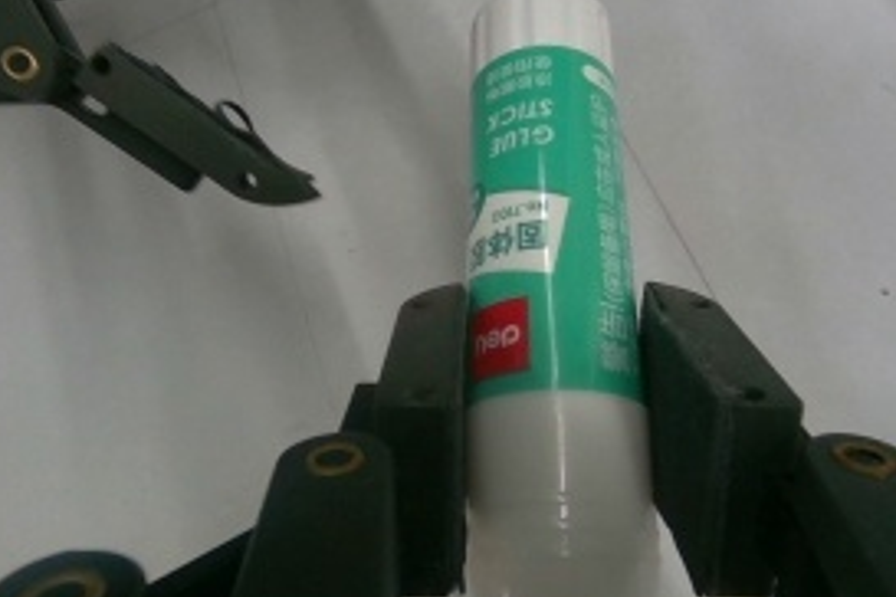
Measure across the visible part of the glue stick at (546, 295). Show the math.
Real size ≈ 2.0 cm
Edge pixels: (471, 297), (632, 294)
Apparent size = √((632 - 471)² + (297 - 294)²) = 161 px
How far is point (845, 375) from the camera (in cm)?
15.1
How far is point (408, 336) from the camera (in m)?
0.086
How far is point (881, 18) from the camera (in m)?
0.179
